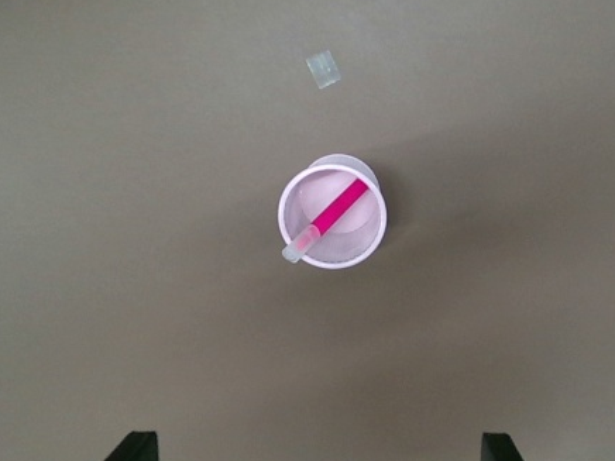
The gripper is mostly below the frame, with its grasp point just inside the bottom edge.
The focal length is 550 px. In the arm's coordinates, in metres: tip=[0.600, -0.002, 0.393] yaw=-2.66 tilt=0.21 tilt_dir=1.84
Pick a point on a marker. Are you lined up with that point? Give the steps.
Marker: pixel (342, 209)
Spot straight below the gripper: (362, 195)
Offset right in the image ≈ -0.018 m
Offset up in the image ≈ -0.008 m
Image right, in the arm's axes = (cos(yaw), sin(yaw)) = (cos(-2.66), sin(-2.66)) = (-0.886, -0.463)
Image up, in the arm's axes = (-sin(yaw), cos(yaw)) = (0.463, -0.886)
Move = offset right · image right + offset up · image up = -0.018 · (-0.886, -0.463) + (-0.008) · (0.463, -0.886) = (0.012, 0.015) m
New position = tip + move = (0.600, -0.002) + (0.012, 0.015) = (0.612, 0.013) m
Distance to move = √(0.012² + 0.015²) = 0.019 m
Lined up (within 0.02 m)? 0.019 < 0.02, so yes
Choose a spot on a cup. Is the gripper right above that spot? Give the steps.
Cup: pixel (377, 229)
Spot straight below the gripper: (362, 195)
Offset right in the image ≈ 0.014 m
Offset up in the image ≈ -0.020 m
Image right, in the arm's axes = (cos(yaw), sin(yaw)) = (cos(-2.66), sin(-2.66)) = (-0.886, -0.463)
Image up, in the arm's axes = (-sin(yaw), cos(yaw)) = (0.463, -0.886)
Move = offset right · image right + offset up · image up = 0.014 · (-0.886, -0.463) + (-0.020) · (0.463, -0.886) = (-0.022, 0.011) m
New position = tip + move = (0.600, -0.002) + (-0.022, 0.011) = (0.578, 0.009) m
Distance to move = √((-0.022)² + 0.011²) = 0.025 m
Lined up (within 0.02 m)? 0.025 ≥ 0.02, so no
